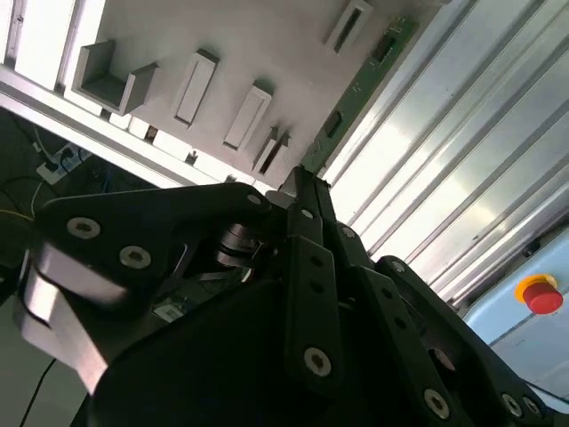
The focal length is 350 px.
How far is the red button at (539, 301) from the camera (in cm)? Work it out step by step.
Physical size ≈ 2.8 cm
Edge pixels: (531, 310), (553, 287)
Size in pixels = sqrt((553 - 531)^2 + (310 - 287)^2) = 32 px
Depth = focal length * physical size / size in pixels = 350 * 2.8 / 32 = 30.6 cm
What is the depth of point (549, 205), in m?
0.326
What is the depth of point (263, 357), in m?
0.069
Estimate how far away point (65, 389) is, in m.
1.425
